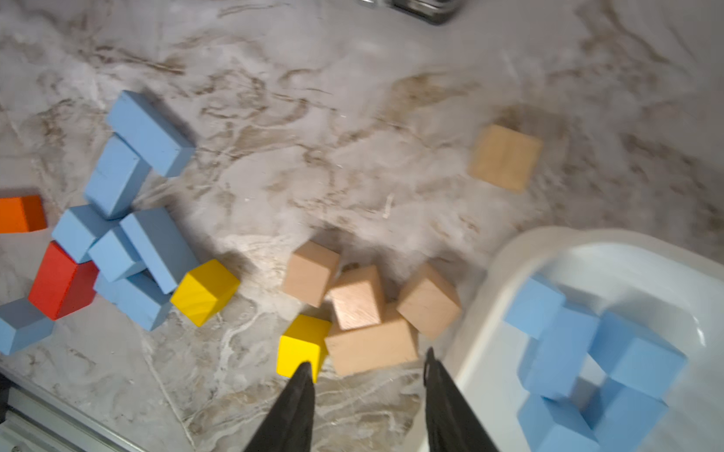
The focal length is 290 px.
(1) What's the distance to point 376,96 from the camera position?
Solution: It's 19.6 centimetres away.
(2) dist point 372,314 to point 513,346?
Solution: Approximately 10.6 centimetres.
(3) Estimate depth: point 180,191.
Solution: It's roughly 24.1 centimetres from the lens.
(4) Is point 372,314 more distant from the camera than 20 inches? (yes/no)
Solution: No.
